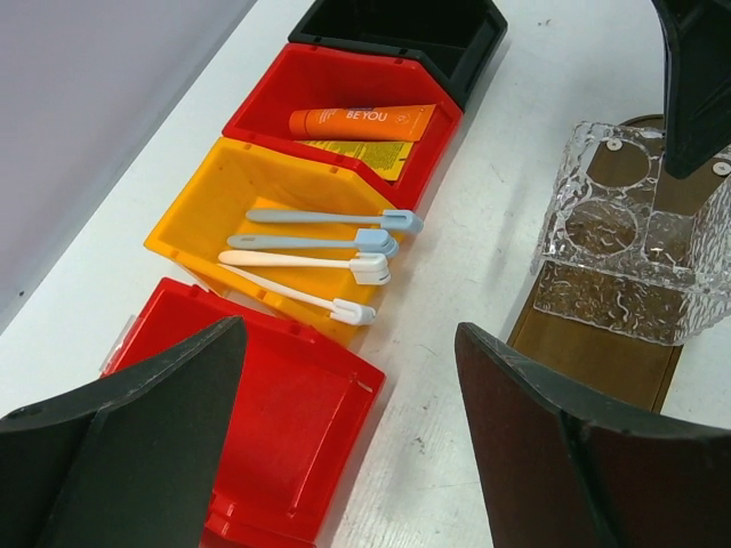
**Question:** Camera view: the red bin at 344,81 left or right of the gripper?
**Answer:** Left.

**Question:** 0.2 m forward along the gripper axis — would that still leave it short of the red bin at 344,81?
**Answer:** Yes.

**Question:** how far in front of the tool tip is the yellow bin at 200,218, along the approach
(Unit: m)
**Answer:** 0.208 m.

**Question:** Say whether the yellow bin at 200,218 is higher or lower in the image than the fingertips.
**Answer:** Higher.

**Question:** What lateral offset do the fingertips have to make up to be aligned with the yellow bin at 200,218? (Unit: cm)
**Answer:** Left: 14.1 cm.

